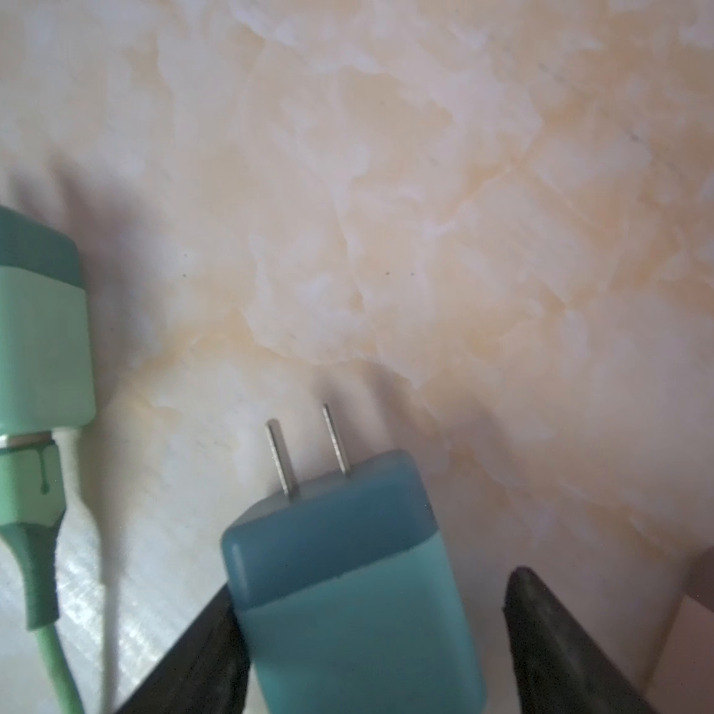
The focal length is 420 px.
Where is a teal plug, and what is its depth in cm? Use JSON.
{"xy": [344, 592], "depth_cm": 7.9}
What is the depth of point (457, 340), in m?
0.108
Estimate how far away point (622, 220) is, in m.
0.110
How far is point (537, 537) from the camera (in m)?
0.103
